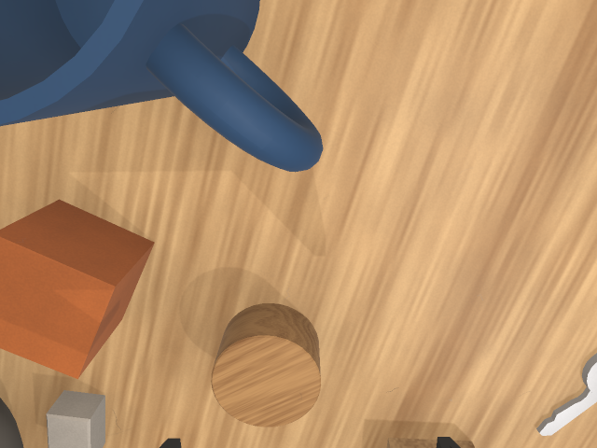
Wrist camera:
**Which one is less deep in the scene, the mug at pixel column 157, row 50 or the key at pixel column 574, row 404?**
the mug

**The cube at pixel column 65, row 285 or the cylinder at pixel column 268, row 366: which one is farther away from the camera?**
the cylinder

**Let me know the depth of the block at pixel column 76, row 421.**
7.4 in

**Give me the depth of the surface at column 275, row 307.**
7.2 in

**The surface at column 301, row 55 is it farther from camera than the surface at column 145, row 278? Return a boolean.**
false

